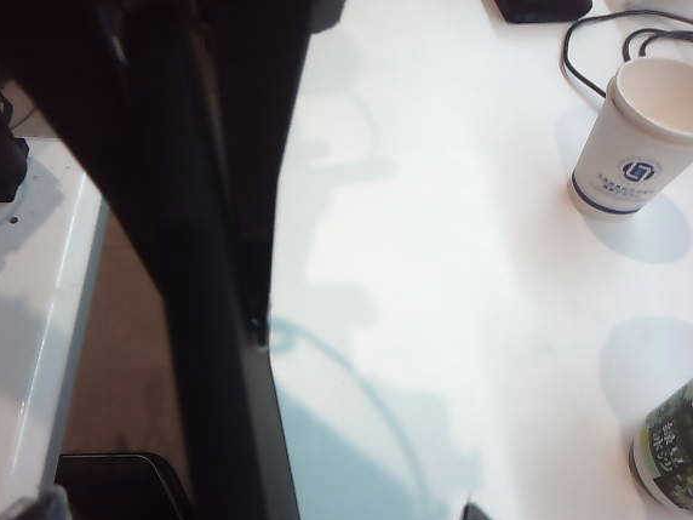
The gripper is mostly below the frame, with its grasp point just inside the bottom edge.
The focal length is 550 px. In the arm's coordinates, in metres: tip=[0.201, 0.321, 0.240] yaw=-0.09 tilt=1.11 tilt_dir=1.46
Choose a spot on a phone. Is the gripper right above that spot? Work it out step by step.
Phone: pixel (227, 243)
Where the gripper would land: (261, 503)
Offset right in the image ~ -0.007 m
Offset up in the image ~ 0.036 m
Image right, in the arm's axes = (cos(yaw), sin(yaw)) = (cos(-0.09), sin(-0.09)) = (0.996, -0.090)
Image up, in the arm's axes = (-sin(yaw), cos(yaw)) = (0.090, 0.996)
Move = offset right * image right + offset up * image up = -0.007 * (0.996, -0.090) + 0.036 * (0.090, 0.996) = (-0.004, 0.036) m
Goal = tip + move = (0.201, 0.321) + (-0.004, 0.036) = (0.197, 0.357) m
Distance to move = sqrt((-0.004)**2 + 0.036**2) = 0.036 m
Lined up (within 0.02 m)? 0.036 >= 0.02, so no
